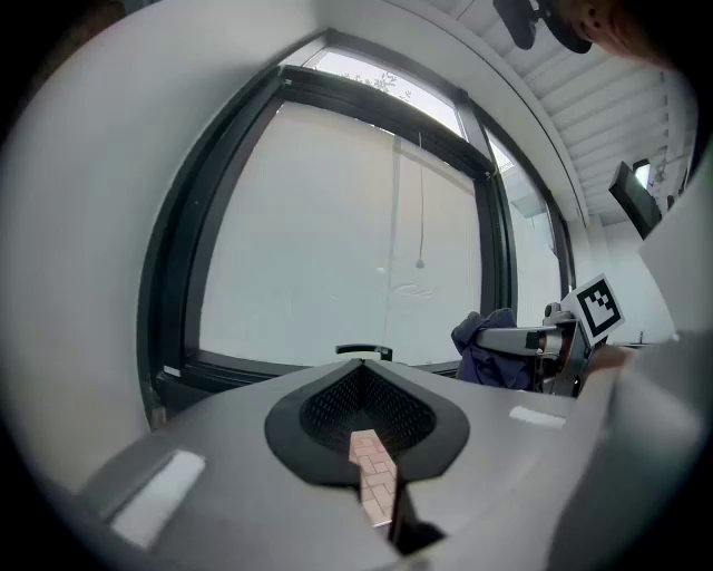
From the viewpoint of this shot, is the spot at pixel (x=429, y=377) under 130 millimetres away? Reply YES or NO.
YES.
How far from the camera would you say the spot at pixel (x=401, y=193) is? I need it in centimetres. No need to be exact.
46 centimetres.
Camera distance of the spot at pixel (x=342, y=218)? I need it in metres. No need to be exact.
0.39 metres.
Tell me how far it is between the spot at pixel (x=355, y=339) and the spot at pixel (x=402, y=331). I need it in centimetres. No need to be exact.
13 centimetres.
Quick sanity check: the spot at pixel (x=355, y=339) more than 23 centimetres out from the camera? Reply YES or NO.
YES.
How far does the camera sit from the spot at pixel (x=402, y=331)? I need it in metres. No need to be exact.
0.41 metres.
